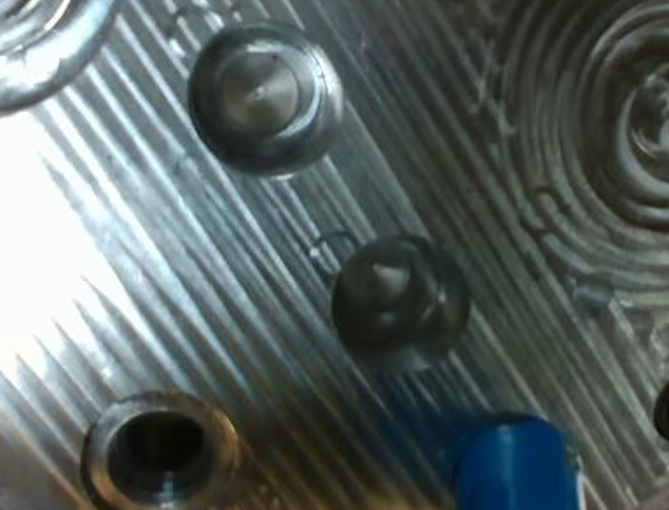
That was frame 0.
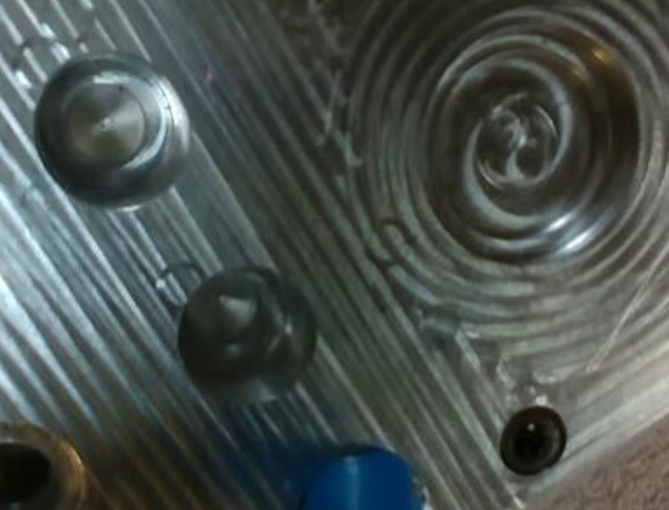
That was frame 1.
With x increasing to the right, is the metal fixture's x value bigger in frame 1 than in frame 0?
no

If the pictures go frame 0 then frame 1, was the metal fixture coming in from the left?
no

